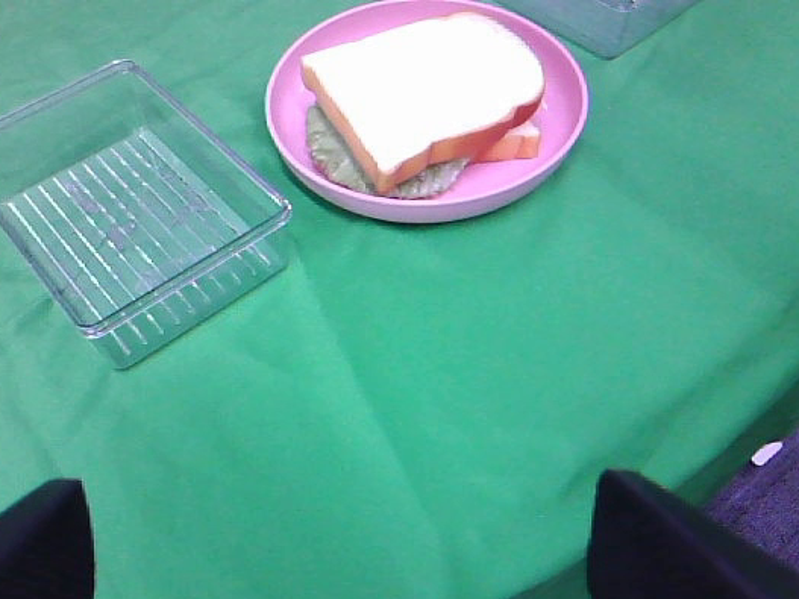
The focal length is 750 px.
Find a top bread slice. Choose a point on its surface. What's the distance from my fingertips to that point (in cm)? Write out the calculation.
Where the fingertips would meet: pixel (338, 527), depth ~ 12.1 cm
Top bread slice: pixel (420, 94), depth ~ 47.7 cm
Forward = object depth - fingertip depth = 47.7 - 12.1 = 35.6 cm
Right of the fingertips ~ 5.2 cm
Down from the fingertips ~ -18.2 cm
Total distance = sqrt(forward**2 + right**2 + down**2) = sqrt(35.6**2 + 5.2**2 + (-18.2)**2) = 40.3 cm
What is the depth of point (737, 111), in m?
0.508
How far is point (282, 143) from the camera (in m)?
0.479
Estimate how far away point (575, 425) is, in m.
0.383
